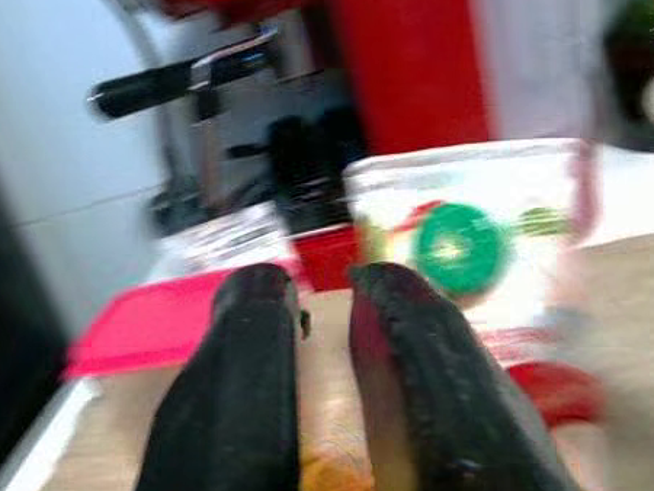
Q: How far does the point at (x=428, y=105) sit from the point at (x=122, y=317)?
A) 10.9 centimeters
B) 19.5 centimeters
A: B) 19.5 centimeters
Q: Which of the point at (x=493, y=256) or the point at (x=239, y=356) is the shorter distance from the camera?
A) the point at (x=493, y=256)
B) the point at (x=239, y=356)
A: B) the point at (x=239, y=356)
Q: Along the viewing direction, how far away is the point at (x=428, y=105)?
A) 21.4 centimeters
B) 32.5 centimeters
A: B) 32.5 centimeters
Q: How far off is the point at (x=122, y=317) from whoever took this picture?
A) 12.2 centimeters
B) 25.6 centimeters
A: B) 25.6 centimeters
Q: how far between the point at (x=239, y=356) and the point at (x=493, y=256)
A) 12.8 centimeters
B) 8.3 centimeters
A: A) 12.8 centimeters
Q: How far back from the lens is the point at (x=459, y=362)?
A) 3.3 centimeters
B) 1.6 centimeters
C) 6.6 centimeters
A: C) 6.6 centimeters
